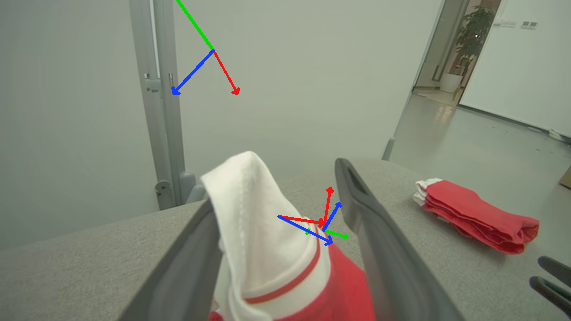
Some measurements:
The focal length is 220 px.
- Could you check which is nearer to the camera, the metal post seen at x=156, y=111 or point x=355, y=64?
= metal post seen at x=156, y=111
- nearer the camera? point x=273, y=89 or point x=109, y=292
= point x=109, y=292
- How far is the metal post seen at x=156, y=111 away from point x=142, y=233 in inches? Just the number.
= 12.4
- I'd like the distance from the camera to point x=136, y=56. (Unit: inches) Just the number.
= 16.7
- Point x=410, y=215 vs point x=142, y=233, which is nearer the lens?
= point x=142, y=233
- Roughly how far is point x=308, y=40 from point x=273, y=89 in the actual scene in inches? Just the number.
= 6.8
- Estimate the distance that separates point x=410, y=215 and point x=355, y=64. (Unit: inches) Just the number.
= 22.4
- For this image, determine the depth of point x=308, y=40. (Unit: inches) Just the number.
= 24.5
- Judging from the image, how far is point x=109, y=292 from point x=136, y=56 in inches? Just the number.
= 16.5
